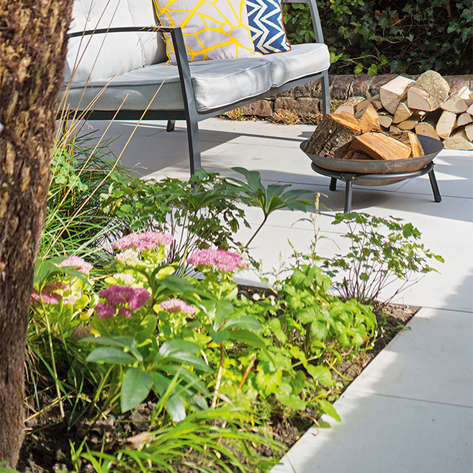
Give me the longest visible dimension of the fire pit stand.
I'd guess 0.47 m.
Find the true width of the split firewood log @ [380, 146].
About 0.10 m across.
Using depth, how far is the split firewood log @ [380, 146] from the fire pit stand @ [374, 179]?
About 0.14 m apart.
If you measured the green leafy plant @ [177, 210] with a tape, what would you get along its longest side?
Looks like 0.46 m.
